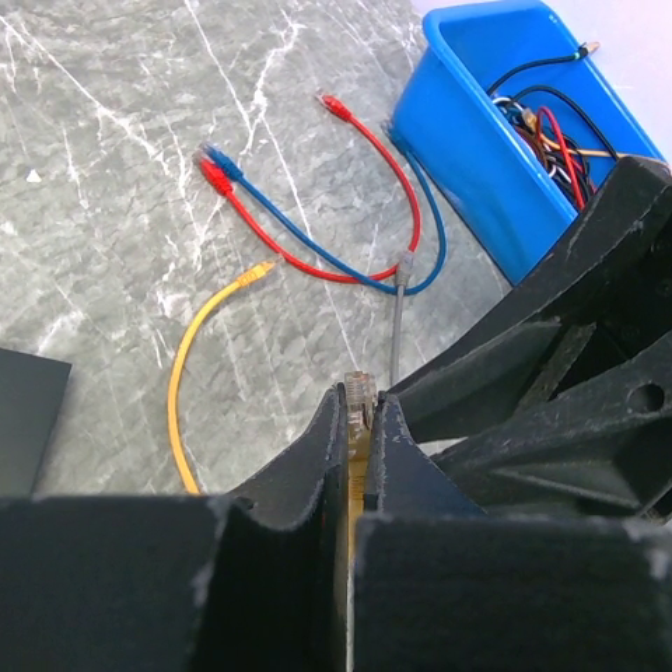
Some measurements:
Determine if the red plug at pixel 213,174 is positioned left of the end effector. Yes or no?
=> yes
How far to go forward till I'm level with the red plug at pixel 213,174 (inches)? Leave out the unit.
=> 12.6
